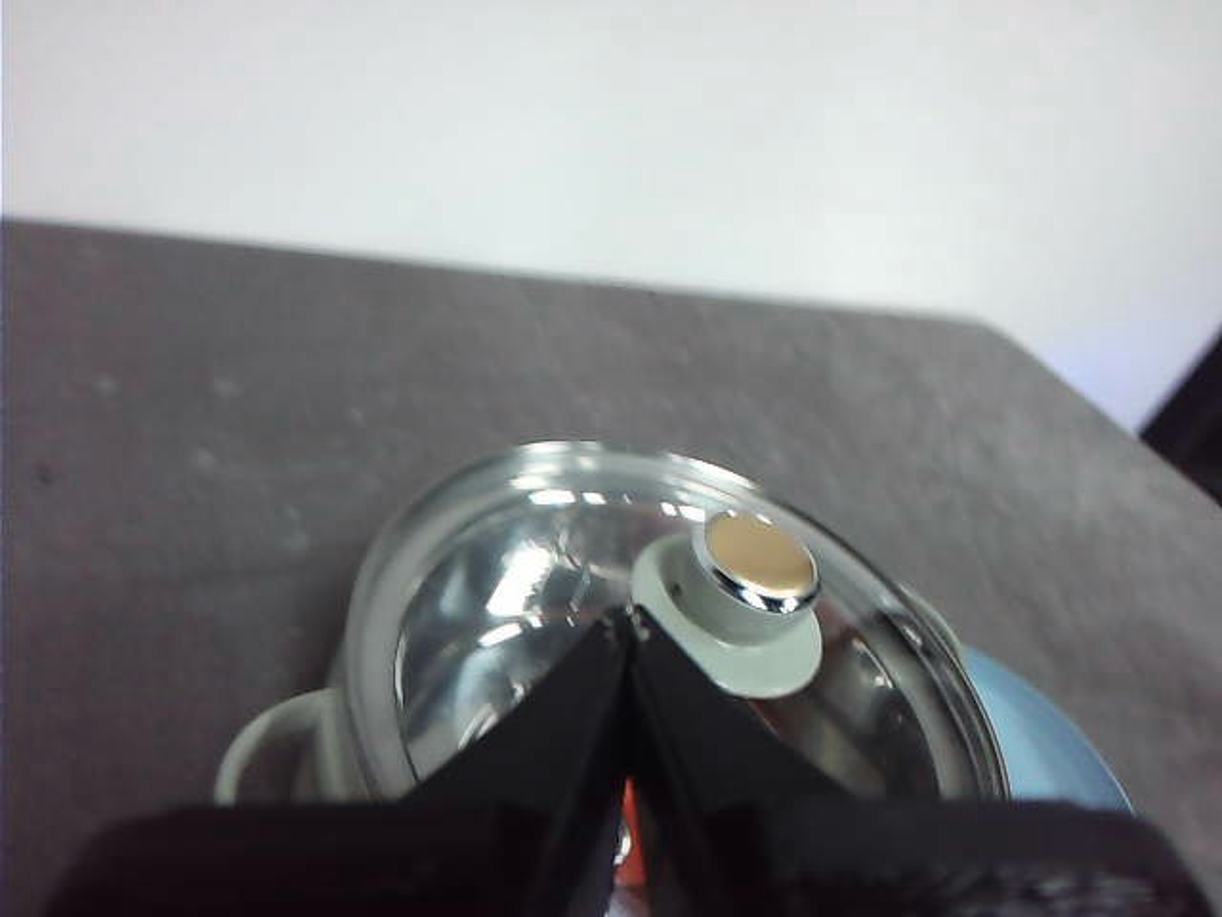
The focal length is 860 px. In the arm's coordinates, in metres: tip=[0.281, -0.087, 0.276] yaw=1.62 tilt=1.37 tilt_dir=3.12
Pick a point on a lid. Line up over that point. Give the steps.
Lid: at (573, 612)
Going straight down, the gripper lands: below the picture
Offset right in the picture ≈ 0.029 m
Offset up in the picture ≈ 0.174 m
Picture right, in the arm's axes = (cos(yaw), sin(yaw)) = (cos(1.62), sin(1.62)) = (-0.049, 0.999)
Picture up, in the arm's axes = (-sin(yaw), cos(yaw)) = (-0.999, -0.049)
Move = offset right × picture right + offset up × picture up = 0.029 × (-0.049, 0.999) + 0.174 × (-0.999, -0.049) = (-0.175, 0.020) m
Goal = tip + move = (0.281, -0.087) + (-0.175, 0.020) = (0.106, -0.067) m
Length of the move = √((-0.175)² + 0.020²) = 0.176 m
Already lined up (within 0.02 m)? 0.176 ≥ 0.02, so no
